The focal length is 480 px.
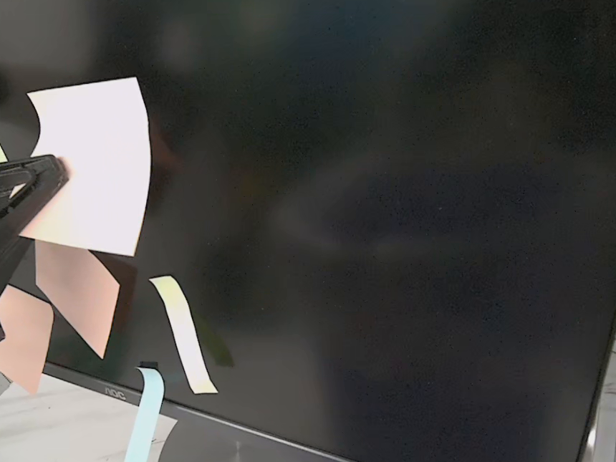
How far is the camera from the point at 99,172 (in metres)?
0.234

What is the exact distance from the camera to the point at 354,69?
0.568 ft

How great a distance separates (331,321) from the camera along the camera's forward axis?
0.753 ft

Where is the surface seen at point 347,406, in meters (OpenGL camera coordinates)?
(0.020, -0.089, -0.253)

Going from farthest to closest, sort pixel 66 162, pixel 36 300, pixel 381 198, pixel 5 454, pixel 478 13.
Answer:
pixel 5 454, pixel 36 300, pixel 66 162, pixel 381 198, pixel 478 13

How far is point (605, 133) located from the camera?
0.154 meters

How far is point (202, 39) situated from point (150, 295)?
145 millimetres

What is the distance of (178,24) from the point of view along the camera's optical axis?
0.625 ft

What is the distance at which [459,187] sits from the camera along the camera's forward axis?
0.580ft

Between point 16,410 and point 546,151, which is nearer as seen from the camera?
point 546,151

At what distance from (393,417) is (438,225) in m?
0.107

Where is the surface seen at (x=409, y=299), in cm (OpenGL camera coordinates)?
(4.2, -2.8, -20.6)

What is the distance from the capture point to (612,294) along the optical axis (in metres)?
0.174

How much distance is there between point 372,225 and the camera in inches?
7.78

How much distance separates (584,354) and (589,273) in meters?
0.034

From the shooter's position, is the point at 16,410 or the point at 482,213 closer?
the point at 482,213

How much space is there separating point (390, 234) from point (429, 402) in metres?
0.085

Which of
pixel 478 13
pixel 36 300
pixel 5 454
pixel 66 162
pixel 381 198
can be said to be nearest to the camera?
pixel 478 13

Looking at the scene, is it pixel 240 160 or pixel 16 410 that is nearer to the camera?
pixel 240 160

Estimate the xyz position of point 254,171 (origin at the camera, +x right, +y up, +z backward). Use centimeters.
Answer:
(-2.4, 2.2, -20.8)

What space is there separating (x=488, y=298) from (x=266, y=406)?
0.151 metres

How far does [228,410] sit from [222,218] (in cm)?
13.7

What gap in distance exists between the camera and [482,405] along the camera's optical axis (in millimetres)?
216
